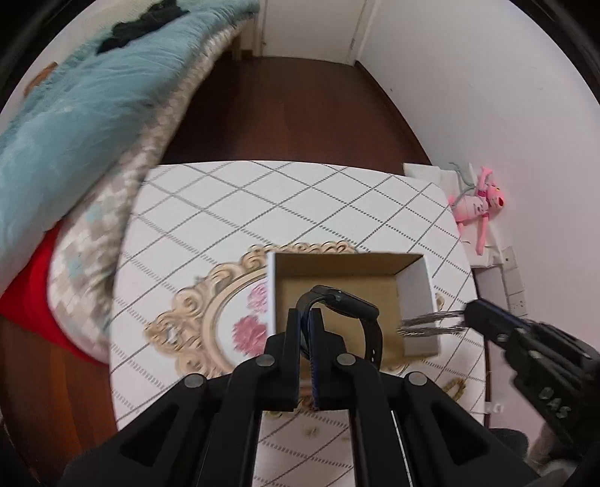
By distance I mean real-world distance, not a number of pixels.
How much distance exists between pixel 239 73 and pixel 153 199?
1.576 meters

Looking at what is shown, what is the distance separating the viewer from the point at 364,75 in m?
1.464

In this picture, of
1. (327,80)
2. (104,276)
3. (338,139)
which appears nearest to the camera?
(104,276)

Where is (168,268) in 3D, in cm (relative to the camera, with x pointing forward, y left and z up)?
(25.8, 16.8, -1.7)

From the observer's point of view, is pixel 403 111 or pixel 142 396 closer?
pixel 142 396

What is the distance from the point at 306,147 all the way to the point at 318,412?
1029 millimetres

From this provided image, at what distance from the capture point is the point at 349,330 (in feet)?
0.858

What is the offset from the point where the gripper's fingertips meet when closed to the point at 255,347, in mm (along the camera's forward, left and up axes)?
(110, 51, -70)

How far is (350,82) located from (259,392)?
196.4cm

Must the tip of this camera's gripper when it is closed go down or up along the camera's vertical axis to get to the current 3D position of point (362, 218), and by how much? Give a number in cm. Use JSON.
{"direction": "up", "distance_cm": 8.9}

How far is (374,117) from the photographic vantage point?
1.207 meters

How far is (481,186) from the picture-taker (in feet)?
2.045

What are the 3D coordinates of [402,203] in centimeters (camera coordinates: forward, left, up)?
(35.7, -17.1, 8.6)

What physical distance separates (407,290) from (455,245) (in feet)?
0.553

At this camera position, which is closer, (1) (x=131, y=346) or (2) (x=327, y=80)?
(1) (x=131, y=346)

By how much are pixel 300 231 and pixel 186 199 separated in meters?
0.174

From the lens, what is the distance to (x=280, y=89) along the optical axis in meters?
1.191

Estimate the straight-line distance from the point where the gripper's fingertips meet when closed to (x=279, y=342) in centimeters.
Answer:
3.1

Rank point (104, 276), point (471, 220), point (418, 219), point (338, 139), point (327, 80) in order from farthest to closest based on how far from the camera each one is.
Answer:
1. point (327, 80)
2. point (338, 139)
3. point (471, 220)
4. point (418, 219)
5. point (104, 276)

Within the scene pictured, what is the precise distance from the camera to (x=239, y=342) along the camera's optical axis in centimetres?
24.0

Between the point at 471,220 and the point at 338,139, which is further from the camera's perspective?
the point at 338,139

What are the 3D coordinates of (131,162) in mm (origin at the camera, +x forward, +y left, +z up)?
(307, 309, 167)

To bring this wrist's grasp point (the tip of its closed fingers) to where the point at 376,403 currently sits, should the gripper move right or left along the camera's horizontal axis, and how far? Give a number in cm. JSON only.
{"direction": "right", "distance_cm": 2.4}

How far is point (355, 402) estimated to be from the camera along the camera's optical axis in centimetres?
6.3

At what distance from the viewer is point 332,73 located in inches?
55.81

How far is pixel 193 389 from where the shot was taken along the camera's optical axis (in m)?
0.064

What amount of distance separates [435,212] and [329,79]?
159.1 centimetres
